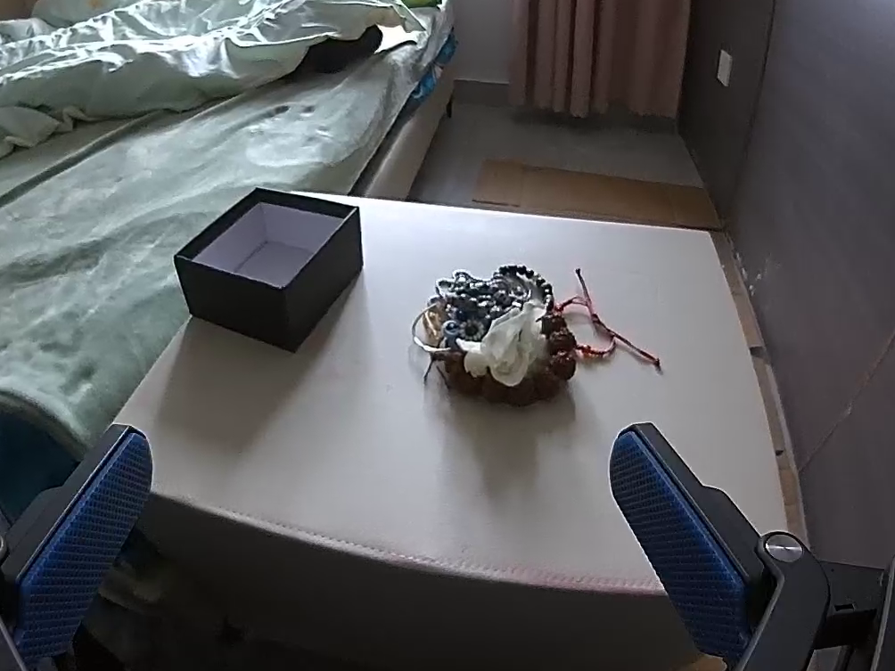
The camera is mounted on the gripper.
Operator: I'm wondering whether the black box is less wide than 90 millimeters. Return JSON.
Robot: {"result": false}
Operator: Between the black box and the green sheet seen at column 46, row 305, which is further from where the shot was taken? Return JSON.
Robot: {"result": "green sheet"}
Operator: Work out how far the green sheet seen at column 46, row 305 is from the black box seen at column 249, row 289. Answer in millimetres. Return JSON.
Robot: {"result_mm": 240}
